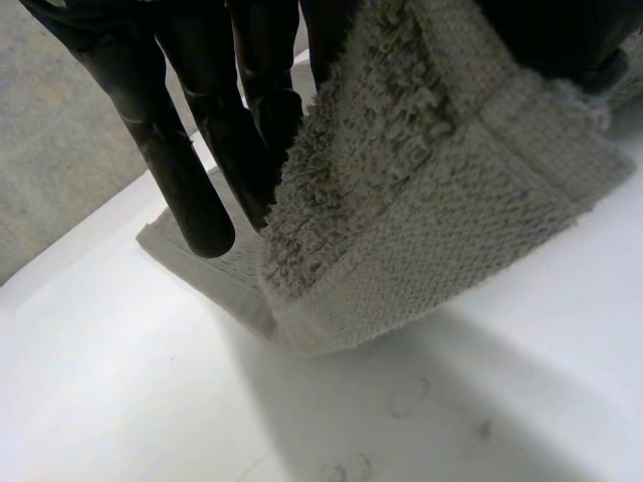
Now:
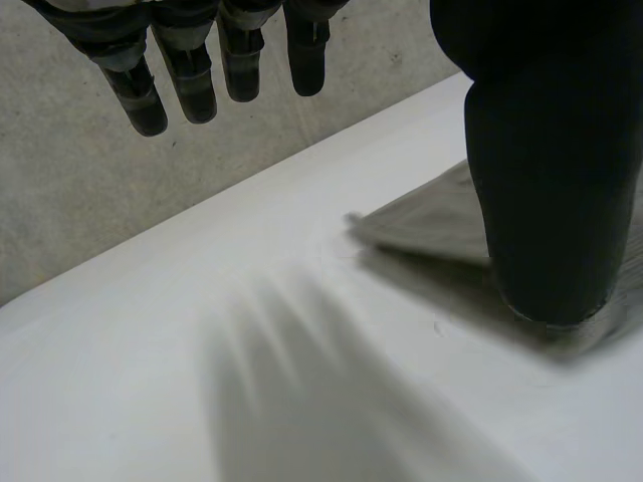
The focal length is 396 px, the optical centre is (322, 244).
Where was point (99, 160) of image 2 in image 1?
[65, 111]
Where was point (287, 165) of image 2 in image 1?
hidden
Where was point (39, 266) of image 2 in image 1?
[30, 237]
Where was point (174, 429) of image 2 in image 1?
[235, 337]
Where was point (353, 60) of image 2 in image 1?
out of view
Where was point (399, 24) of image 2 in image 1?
out of view
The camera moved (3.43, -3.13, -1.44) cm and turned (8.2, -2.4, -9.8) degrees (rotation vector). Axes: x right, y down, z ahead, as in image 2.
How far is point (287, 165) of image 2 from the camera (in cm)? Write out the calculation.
Same point in image 1: hidden, so can't triangulate
Depth by eye ≈ 64.2 cm
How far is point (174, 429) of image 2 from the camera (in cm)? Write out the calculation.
Same point in image 1: (235, 337)
Lens distortion: small
Corrected for the turn = (235, 337) rotated by (-8.2, 2.4, 9.8) degrees = (229, 382)
Disparity in x = 229 − 174 = 55 px
Pixels from centre = 229 − 322 = -93 px
Depth = (focal length × move right − pixels from centre × move ahead) ÷ disparity = (396 × 3.43 − (-93) × (-1.44)) ÷ 55 = (1358.28 − 133.92) ÷ 55 = 1224.36 ÷ 55 = 22.3 cm
